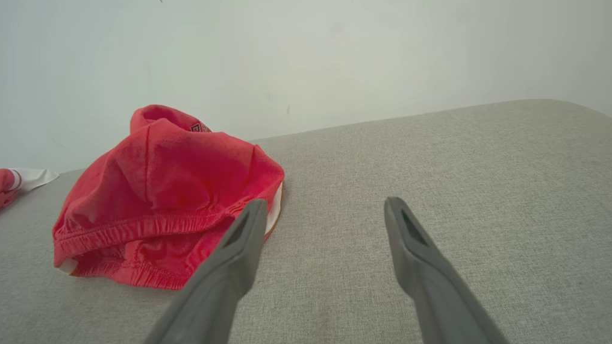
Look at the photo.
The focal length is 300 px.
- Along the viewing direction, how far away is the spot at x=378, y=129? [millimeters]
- around 435mm
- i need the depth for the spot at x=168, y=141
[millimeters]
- around 228mm
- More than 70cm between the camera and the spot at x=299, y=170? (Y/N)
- N
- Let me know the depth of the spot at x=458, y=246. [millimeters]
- around 209mm
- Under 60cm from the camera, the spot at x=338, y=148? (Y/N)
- Y
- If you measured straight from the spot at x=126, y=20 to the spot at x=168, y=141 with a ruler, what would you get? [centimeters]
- around 55.0cm
